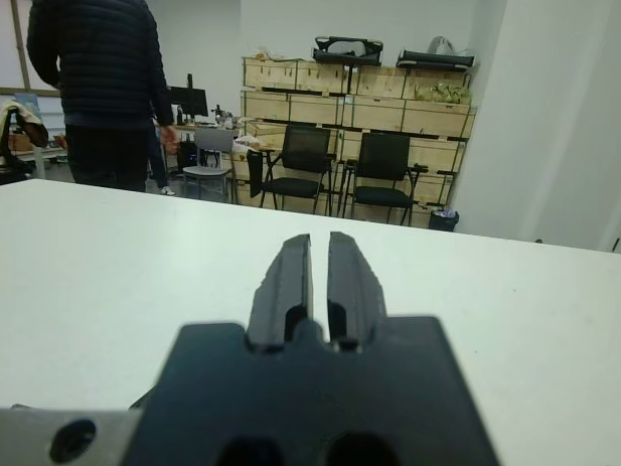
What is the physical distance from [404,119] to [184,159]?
7.214 ft

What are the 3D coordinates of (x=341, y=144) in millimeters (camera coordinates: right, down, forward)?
(307, -866, 2984)

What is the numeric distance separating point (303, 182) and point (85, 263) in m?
2.334

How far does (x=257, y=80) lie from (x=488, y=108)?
2.135 meters

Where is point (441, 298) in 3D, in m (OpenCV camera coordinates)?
(0.173, 0.086, 0.385)

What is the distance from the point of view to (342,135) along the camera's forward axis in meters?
2.957

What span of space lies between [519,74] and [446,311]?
8.717 ft

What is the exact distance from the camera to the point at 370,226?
647 millimetres

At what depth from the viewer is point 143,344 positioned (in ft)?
0.870

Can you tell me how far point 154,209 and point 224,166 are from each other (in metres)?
2.401

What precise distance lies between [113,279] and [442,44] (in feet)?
11.657

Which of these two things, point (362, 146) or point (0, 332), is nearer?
point (0, 332)

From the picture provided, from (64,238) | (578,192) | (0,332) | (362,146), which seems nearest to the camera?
(0,332)

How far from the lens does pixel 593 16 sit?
71.79 inches

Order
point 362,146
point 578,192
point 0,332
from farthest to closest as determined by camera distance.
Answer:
point 362,146, point 578,192, point 0,332

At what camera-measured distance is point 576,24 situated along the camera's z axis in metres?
1.907

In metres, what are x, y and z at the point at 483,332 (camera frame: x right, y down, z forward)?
(0.193, 0.111, 0.321)

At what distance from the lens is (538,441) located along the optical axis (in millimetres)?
202

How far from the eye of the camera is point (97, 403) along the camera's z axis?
0.678ft

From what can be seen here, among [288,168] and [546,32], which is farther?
[288,168]

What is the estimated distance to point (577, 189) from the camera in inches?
80.02

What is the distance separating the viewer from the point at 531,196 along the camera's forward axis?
227.8 centimetres

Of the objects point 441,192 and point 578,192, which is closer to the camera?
point 578,192
